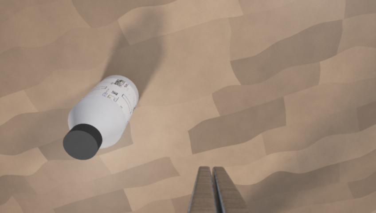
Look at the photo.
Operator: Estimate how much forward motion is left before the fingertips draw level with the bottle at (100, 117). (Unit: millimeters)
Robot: 128
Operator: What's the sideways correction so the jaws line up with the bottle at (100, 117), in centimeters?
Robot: 9.3 left
